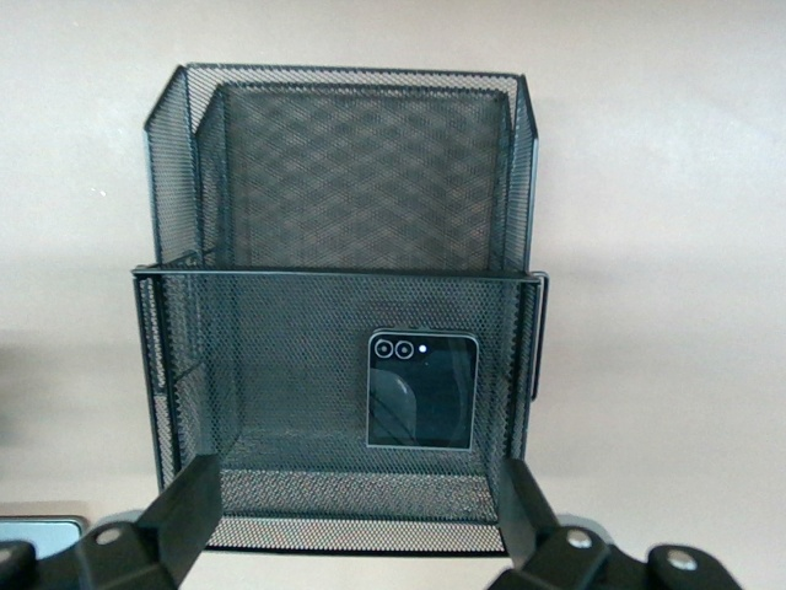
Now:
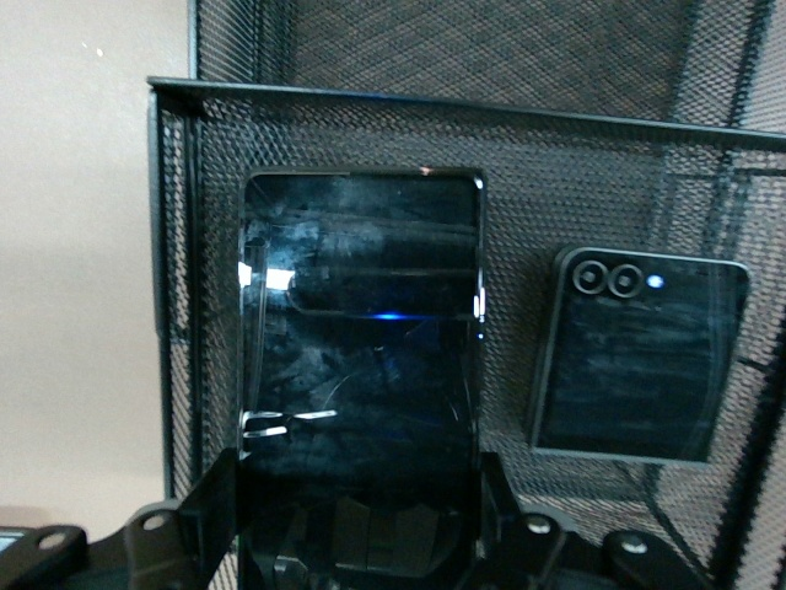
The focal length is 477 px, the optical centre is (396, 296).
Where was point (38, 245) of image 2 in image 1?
[70, 322]
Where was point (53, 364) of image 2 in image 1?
[85, 402]
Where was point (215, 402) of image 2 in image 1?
[185, 427]
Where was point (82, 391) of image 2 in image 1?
[106, 420]
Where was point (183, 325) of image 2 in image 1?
[162, 386]
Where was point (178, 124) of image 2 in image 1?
[150, 287]
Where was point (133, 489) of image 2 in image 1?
[146, 487]
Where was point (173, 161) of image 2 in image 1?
[149, 301]
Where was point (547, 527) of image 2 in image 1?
on the gripper
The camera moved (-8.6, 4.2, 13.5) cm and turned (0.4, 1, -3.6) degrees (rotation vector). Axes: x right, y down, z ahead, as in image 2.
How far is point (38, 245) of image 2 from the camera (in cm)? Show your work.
Same point in image 1: (70, 322)
Lens distortion: small
Corrected for the turn = (70, 322) rotated by (-0.4, -1, 3.6) degrees = (56, 305)
Parallax in y = 305 − 245 = 60 px
Pixels from centre = 305 − 296 = 9 px
Depth = (focal length × move down − pixels from centre × move ahead) / parallax = (477 × 4.2 − 9 × 13.5) / 60 = (2003.4 − 121.5) / 60 = 1881.9 / 60 = 31.4 cm
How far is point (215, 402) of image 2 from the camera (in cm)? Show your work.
Same point in image 1: (185, 427)
Lens distortion: small
Corrected for the turn = (185, 427) rotated by (-0.4, -1, 3.6) degrees = (167, 418)
Parallax in x = 167 − 215 = -48 px
Pixels from centre = 167 − 396 = -229 px
Depth = (focal length × move right − pixels from centre × move ahead) / parallax = (477 × (-8.6) − (-229) × 13.5) / (-48) = (-4102.2 − (-3091.5)) / (-48) = -1010.7 / (-48) = 21.1 cm
